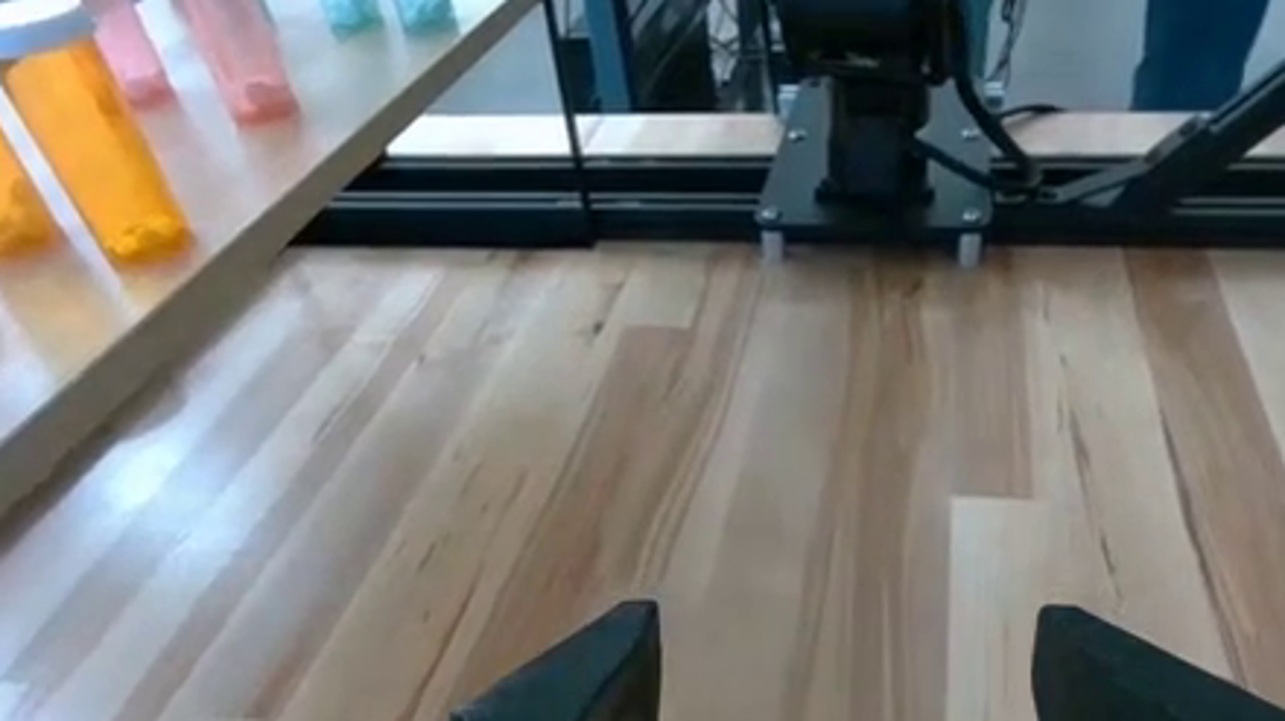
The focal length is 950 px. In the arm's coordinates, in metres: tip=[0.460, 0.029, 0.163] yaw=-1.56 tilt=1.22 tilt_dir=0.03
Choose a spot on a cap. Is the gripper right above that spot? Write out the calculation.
Cap: at (36, 24)
Going straight down, the gripper lands: below the image
Offset right in the image ≈ -0.182 m
Offset up in the image ≈ 0.168 m
Image right, in the arm's axes = (cos(yaw), sin(yaw)) = (cos(-1.56), sin(-1.56)) = (0.011, -1.000)
Image up, in the arm's axes = (-sin(yaw), cos(yaw)) = (1.000, 0.011)
Move = offset right × image right + offset up × image up = -0.182 × (0.011, -1.000) + 0.168 × (1.000, 0.011) = (0.166, 0.184) m
Goal = tip + move = (0.460, 0.029) + (0.166, 0.184) = (0.626, 0.213) m
Distance to move = √(0.166² + 0.184²) = 0.248 m
Lined up (within 0.02 m)? 0.248 ≥ 0.02, so no
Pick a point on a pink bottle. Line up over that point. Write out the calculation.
Pink bottle: at (220, 21)
Going straight down, the gripper lands: below the image
Offset right in the image ≈ -0.197 m
Offset up in the image ≈ 0.271 m
Image right, in the arm's axes = (cos(yaw), sin(yaw)) = (cos(-1.56), sin(-1.56)) = (0.011, -1.000)
Image up, in the arm's axes = (-sin(yaw), cos(yaw)) = (1.000, 0.011)
Move = offset right × image right + offset up × image up = -0.197 × (0.011, -1.000) + 0.271 × (1.000, 0.011) = (0.269, 0.200) m
Goal = tip + move = (0.460, 0.029) + (0.269, 0.200) = (0.729, 0.229) m
Distance to move = √(0.269² + 0.200²) = 0.335 m
Already lined up (within 0.02 m)? 0.335 ≥ 0.02, so no
